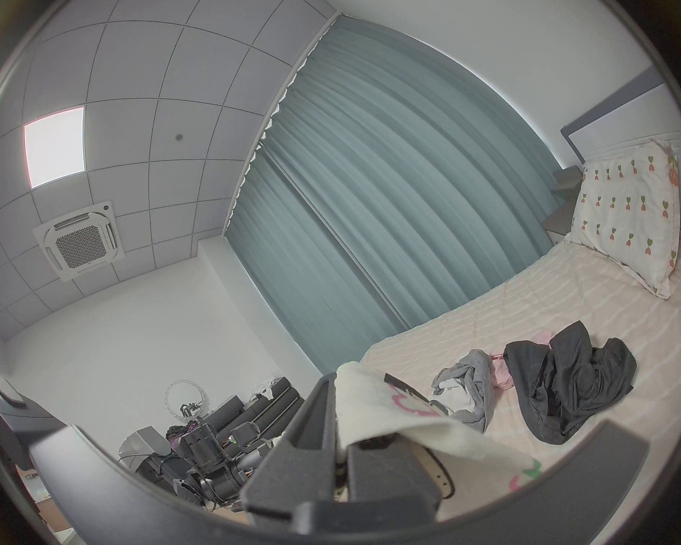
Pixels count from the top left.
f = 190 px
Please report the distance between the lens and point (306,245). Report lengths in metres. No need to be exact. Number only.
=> 2.0
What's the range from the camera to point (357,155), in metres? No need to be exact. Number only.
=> 1.4
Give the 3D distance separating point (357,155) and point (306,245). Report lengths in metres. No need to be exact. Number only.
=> 1.0
